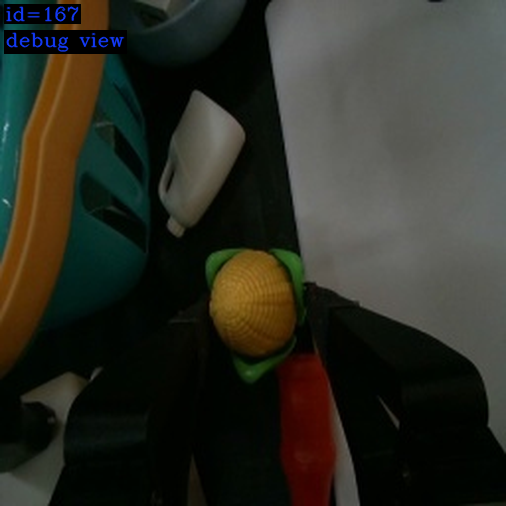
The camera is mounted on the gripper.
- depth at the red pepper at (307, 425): 6.0 inches
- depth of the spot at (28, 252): 3.9 inches
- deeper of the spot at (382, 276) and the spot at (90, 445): the spot at (382, 276)
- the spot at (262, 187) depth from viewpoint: 8.0 inches
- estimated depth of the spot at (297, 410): 6.1 inches
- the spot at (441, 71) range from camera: 7.2 inches
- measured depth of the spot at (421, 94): 7.2 inches
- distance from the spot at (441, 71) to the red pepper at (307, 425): 6.7 inches
